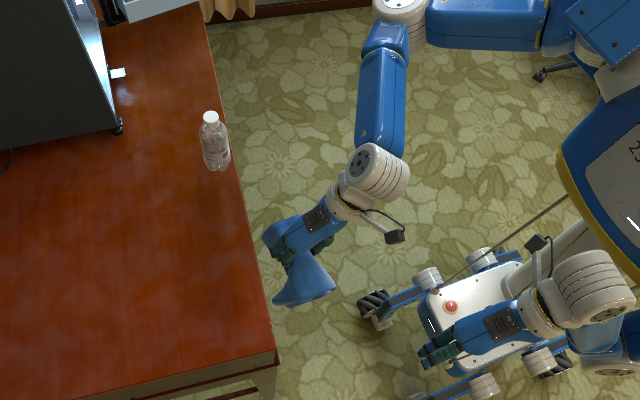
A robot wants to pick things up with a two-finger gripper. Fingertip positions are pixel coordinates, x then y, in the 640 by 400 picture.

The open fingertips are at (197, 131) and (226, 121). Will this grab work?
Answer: Yes

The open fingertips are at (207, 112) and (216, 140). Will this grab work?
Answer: Yes

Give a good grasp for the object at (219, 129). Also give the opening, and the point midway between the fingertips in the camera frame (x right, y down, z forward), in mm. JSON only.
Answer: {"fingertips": [[197, 130], [228, 129]], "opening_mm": 62, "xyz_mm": [-220, -144, 1027]}

